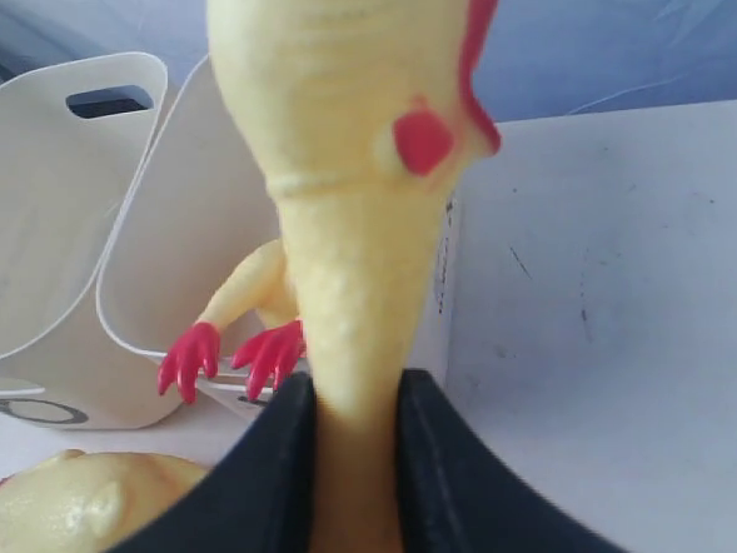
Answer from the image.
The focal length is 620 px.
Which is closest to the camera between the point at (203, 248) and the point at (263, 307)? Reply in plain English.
It's the point at (263, 307).
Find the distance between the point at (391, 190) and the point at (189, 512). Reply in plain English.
6.0 cm
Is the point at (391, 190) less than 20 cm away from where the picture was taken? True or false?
true
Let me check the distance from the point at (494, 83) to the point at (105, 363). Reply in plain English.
Estimated: 46.4 cm.
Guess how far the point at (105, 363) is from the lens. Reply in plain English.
It's 36.2 cm away.
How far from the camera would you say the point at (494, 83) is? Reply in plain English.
It's 63.1 cm away.
